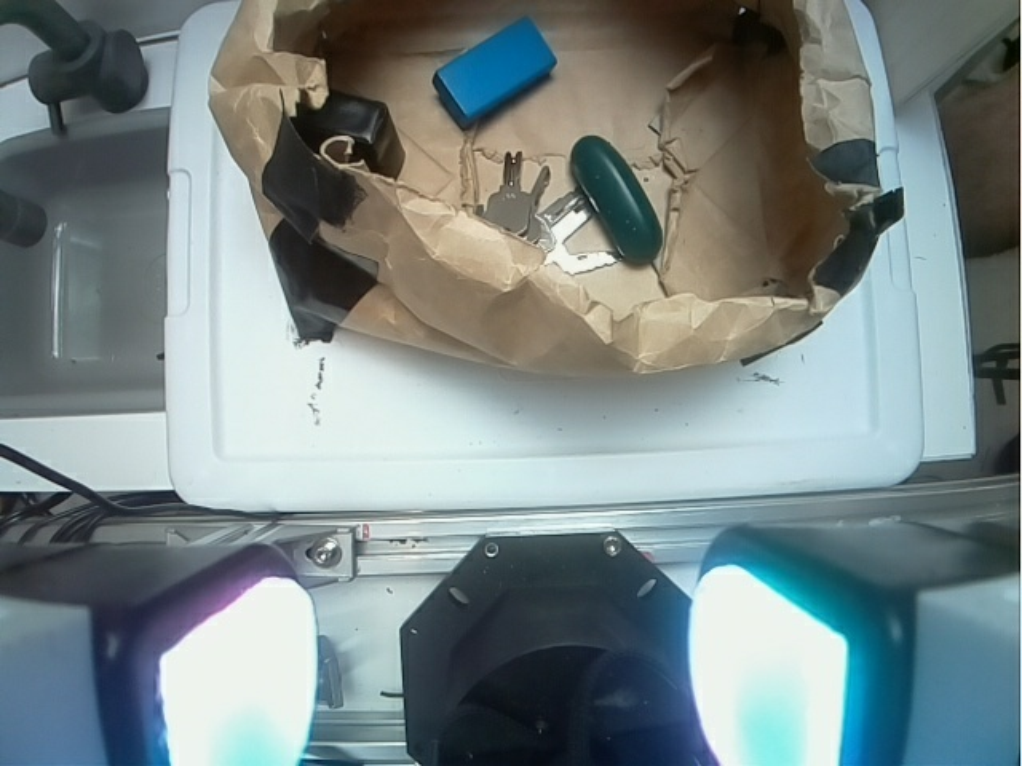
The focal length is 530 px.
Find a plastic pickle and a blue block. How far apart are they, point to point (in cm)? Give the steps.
Plastic pickle: pixel (618, 195), depth ≈ 26.5 cm
Blue block: pixel (492, 72), depth ≈ 27.0 cm
Gap in the image plane ≈ 9.3 cm
Depth gap = 27.0 - 26.5 = 0.5 cm
Total distance = √(gap in the image plane² + depth gap²) = √(9.3² + 0.5²) = 9.3 cm
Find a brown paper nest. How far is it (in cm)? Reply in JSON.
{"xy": [481, 305], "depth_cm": 18.1}
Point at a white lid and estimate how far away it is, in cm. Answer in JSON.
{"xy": [559, 433], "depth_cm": 28.0}
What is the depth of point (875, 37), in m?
0.28
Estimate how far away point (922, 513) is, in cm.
27.5
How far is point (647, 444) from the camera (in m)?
0.28
